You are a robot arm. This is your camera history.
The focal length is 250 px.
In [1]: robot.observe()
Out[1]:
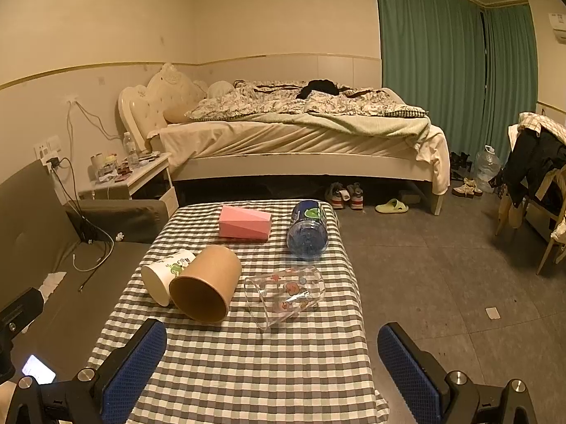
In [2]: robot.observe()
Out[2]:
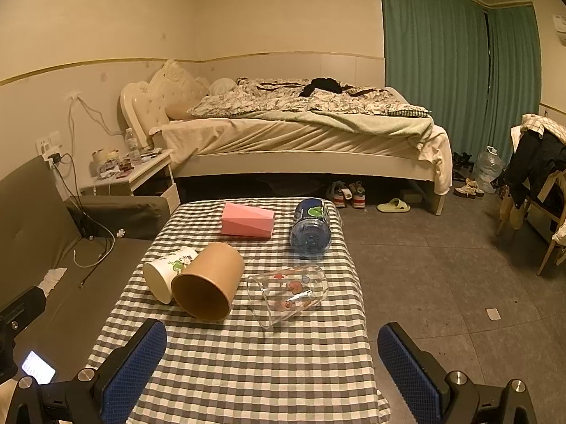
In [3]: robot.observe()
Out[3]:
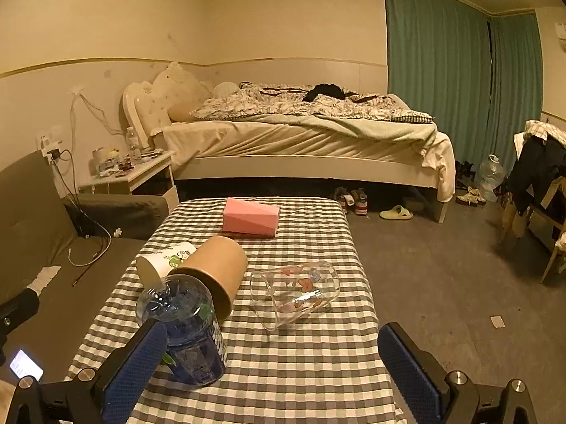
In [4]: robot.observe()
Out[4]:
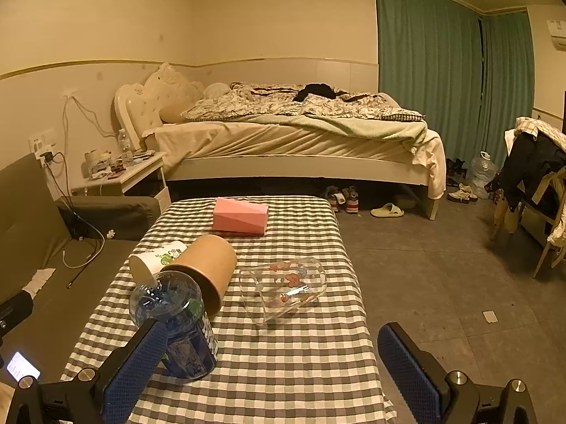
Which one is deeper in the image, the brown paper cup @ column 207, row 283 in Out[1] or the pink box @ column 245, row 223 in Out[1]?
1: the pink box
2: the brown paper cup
1
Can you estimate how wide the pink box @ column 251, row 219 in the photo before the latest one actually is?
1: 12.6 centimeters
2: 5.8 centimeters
2
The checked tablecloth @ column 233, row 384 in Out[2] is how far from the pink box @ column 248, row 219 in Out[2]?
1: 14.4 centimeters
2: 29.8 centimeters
2
